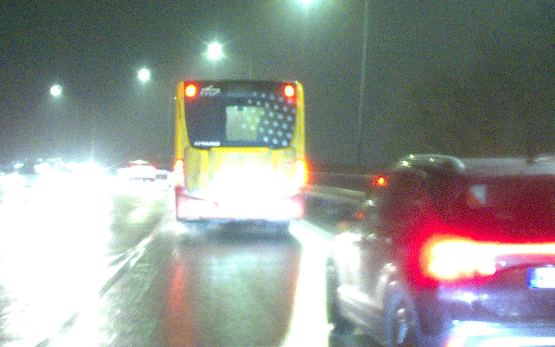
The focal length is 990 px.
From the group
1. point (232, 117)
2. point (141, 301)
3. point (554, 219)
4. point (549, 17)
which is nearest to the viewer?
point (554, 219)

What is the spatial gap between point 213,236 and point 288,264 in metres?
1.49

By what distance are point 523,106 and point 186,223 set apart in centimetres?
2351

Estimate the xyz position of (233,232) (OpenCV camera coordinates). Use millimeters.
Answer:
(-772, 1128, 18026)

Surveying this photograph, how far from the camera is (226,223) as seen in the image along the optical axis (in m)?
18.6

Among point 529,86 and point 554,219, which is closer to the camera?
point 554,219

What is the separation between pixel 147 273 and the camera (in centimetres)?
1374

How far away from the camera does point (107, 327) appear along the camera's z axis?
9.32 metres

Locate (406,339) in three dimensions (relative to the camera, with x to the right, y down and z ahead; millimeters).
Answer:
(786, 1009, 5941)

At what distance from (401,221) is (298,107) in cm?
1164

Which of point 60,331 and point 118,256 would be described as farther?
point 118,256

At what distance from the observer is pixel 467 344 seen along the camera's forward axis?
509cm

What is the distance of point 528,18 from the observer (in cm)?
4159

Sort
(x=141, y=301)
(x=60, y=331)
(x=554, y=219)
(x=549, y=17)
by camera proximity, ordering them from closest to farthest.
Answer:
(x=554, y=219), (x=60, y=331), (x=141, y=301), (x=549, y=17)

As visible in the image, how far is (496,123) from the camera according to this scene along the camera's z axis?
2699cm

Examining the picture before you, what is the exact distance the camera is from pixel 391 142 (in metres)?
41.0

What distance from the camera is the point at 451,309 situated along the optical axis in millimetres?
5072

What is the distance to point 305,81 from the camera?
61.0 feet

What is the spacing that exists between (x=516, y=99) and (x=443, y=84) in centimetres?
285

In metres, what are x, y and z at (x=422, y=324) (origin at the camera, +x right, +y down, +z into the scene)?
(0.88, 0.92, 5.92)

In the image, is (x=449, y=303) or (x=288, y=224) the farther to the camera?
(x=288, y=224)

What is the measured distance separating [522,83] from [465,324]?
33527 millimetres

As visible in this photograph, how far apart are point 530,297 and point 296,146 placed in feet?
44.7
